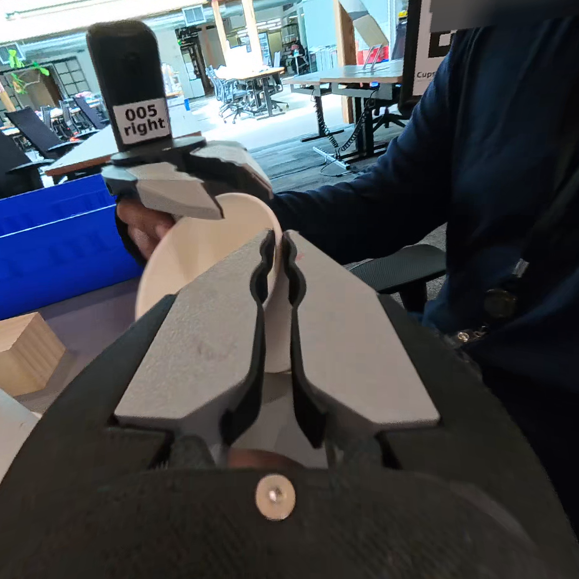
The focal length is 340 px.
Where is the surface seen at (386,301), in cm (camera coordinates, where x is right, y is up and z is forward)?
(2.7, -0.3, 9.5)

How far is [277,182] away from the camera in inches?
118.10

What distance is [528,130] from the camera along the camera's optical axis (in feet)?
0.925

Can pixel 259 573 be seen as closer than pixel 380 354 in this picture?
Yes

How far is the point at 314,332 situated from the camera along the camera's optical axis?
0.085 m

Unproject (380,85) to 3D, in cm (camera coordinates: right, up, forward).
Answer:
(55.6, 127.7, 200.3)

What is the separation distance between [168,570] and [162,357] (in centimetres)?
4.0

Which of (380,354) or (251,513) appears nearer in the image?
(251,513)

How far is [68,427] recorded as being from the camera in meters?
0.063

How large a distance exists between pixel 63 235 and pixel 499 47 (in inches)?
19.01

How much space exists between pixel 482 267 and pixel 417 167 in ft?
0.464

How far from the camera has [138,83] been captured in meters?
0.229

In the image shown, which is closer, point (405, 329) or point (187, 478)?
point (187, 478)

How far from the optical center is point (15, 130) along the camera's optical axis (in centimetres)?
341.6

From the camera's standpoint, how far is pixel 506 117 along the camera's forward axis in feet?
0.973

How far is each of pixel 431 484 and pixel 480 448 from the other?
0.046 feet

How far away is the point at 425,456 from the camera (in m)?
0.062

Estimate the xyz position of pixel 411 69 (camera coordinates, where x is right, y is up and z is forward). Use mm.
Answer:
(257, 470, 683)

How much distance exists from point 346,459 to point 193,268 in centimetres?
14.5

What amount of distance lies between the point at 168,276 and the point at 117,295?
26.8cm

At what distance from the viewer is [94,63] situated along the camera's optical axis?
8.23 inches
